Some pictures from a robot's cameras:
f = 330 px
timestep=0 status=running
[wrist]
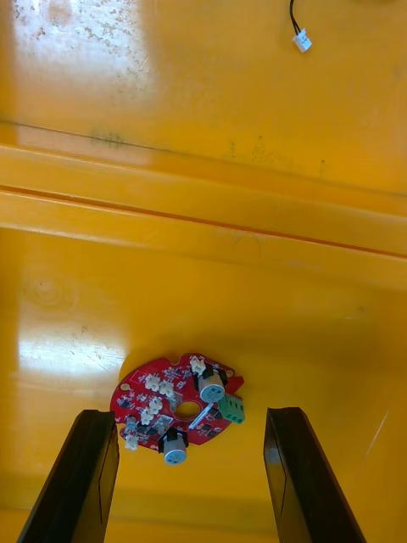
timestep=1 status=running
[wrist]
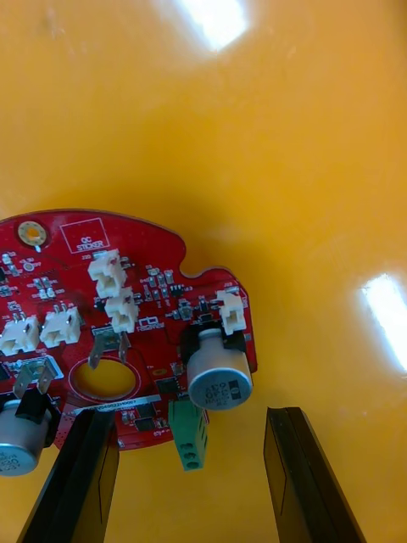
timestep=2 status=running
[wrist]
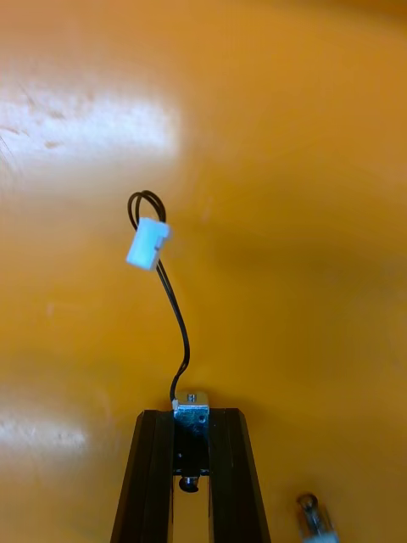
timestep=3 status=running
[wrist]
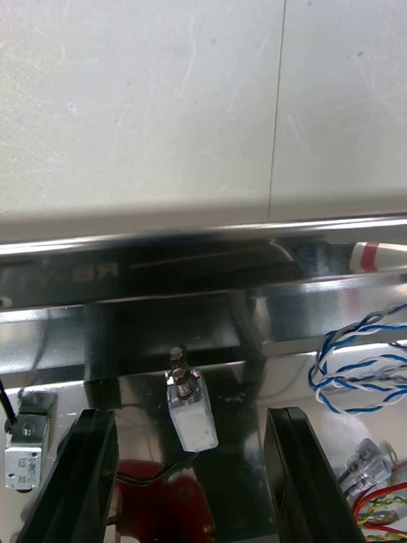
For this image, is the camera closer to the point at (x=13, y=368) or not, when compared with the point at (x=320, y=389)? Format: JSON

{"result": true}

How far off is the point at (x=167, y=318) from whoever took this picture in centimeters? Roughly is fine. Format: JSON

{"result_cm": 10}

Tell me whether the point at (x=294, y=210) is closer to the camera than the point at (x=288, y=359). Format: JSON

{"result": true}

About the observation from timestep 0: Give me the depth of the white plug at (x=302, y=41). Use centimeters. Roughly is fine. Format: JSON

{"result_cm": 16}

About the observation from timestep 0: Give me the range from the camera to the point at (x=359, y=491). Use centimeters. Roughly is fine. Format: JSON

{"result_cm": 28}

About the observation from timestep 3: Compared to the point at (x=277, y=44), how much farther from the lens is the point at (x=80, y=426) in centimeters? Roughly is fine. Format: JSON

{"result_cm": 2}

